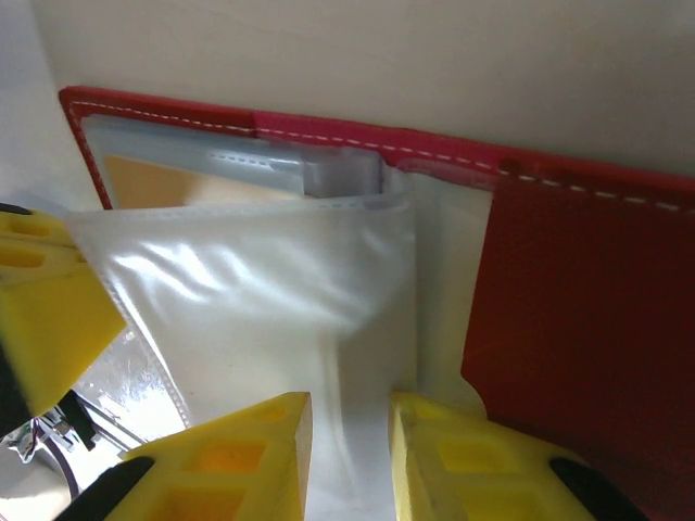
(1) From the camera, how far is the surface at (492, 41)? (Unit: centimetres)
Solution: 5.2
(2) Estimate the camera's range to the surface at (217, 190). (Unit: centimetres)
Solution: 8.1
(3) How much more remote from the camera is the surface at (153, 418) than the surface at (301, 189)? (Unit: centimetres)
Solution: 14.8
